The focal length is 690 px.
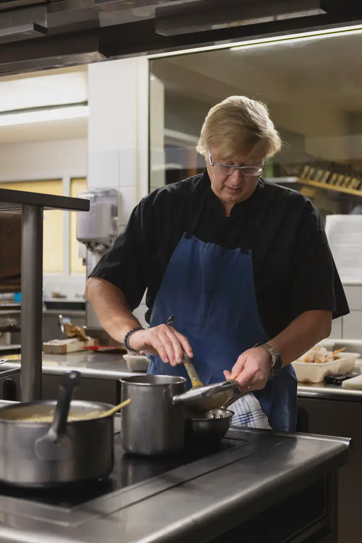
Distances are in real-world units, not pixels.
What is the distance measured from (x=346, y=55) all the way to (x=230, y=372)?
7.32ft

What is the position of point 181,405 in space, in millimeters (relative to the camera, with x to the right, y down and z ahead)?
(0, 236, 1219)

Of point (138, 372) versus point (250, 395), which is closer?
point (250, 395)

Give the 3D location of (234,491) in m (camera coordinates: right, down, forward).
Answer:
(0.08, 0.33, 1.04)

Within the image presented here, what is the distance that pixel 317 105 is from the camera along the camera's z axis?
357 centimetres

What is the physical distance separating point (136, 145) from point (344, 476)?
7.32 ft

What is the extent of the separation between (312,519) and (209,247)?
0.96 m

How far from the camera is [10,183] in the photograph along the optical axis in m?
7.85

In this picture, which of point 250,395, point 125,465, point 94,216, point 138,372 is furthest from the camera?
point 94,216

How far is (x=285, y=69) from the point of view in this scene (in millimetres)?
3634

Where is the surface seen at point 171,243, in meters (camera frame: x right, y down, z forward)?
(-0.03, -0.09, 2.12)

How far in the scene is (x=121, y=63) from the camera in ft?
13.6

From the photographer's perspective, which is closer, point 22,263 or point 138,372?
point 22,263

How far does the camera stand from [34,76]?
5.12m

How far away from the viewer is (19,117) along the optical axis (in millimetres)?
5462

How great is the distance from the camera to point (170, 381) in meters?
1.35

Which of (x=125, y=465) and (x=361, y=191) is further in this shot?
(x=361, y=191)

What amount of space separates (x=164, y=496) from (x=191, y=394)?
21 centimetres

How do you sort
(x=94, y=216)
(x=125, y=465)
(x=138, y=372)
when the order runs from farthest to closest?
(x=94, y=216), (x=138, y=372), (x=125, y=465)

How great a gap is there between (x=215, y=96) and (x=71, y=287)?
153 inches

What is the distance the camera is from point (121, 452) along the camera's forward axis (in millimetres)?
1296

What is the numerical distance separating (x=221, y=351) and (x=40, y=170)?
5.92 meters

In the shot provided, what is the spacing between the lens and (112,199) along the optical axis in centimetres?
408
